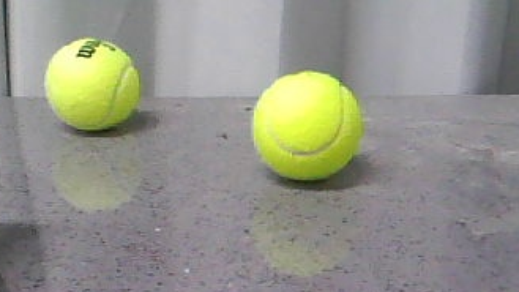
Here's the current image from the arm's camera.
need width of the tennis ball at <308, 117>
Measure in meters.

The tennis ball at <308, 117>: about 0.064 m.

